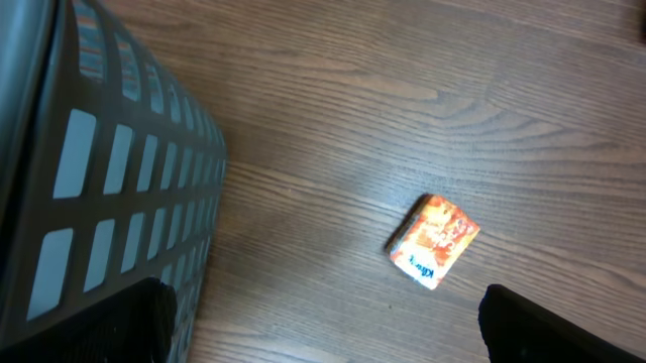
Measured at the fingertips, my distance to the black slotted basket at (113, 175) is 88 millimetres.
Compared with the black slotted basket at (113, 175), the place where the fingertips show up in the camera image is lower.
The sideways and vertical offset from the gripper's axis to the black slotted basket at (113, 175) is 77 millimetres to the left and 22 millimetres up.
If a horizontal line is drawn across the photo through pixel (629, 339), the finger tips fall above it.
